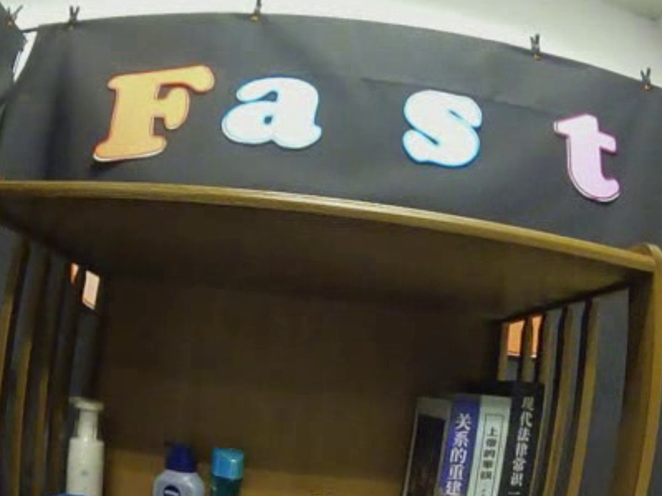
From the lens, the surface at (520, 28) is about 1.82 meters away.
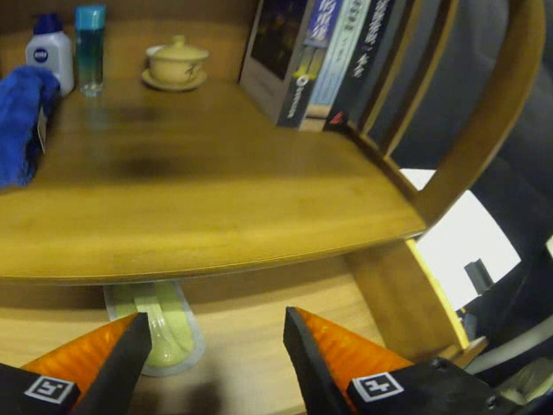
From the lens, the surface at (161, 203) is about 0.19 meters away.
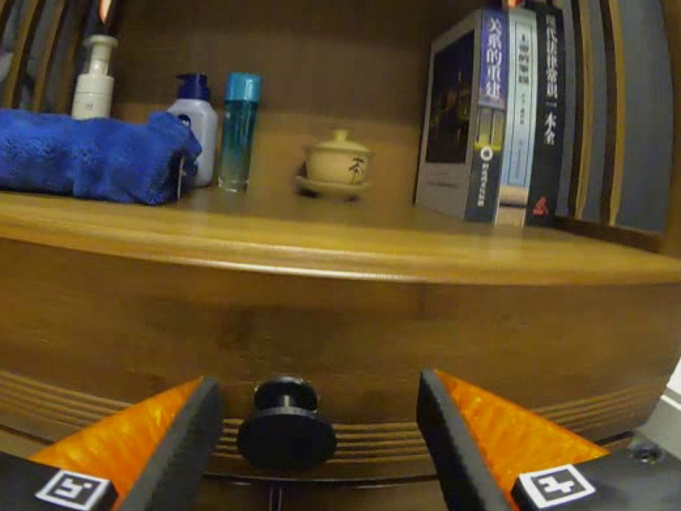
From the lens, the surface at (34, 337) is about 0.17 meters away.
